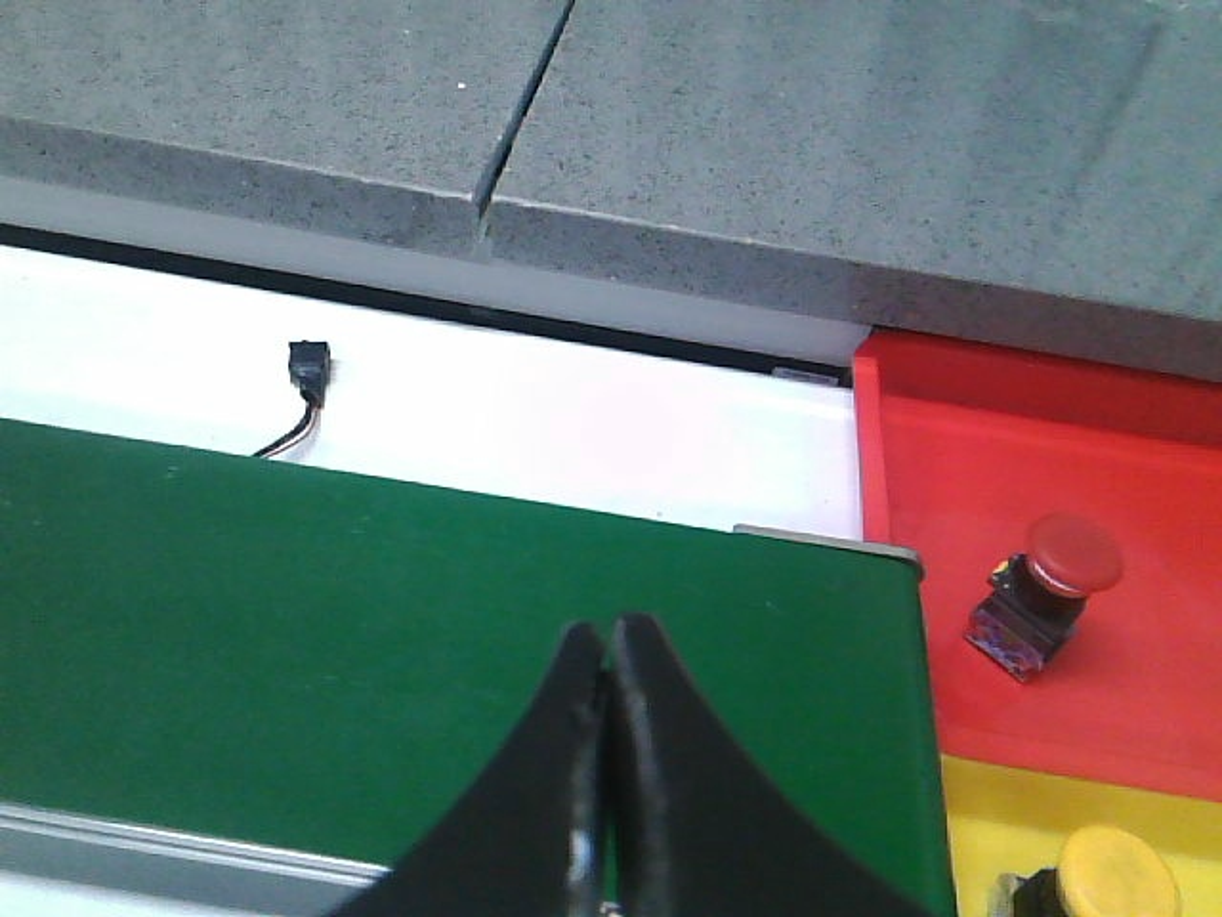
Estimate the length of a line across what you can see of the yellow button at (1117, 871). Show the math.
Real span ~ 3.7 cm
Opposite edges: (1056, 871), (1171, 871)
Span in pixels = 1171 - 1056 = 115 px
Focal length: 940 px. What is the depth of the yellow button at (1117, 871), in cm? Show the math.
Depth = focal length * real span / span in pixels = 940 * 3.7 / 115 = 30.2 cm
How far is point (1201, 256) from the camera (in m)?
0.508
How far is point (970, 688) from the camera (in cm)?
42.4
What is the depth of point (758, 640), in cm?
35.4
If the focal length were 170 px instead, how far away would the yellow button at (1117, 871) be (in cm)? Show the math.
Depth = focal length * real span / span in pixels = 170 * 3.7 / 115 = 5.5 cm
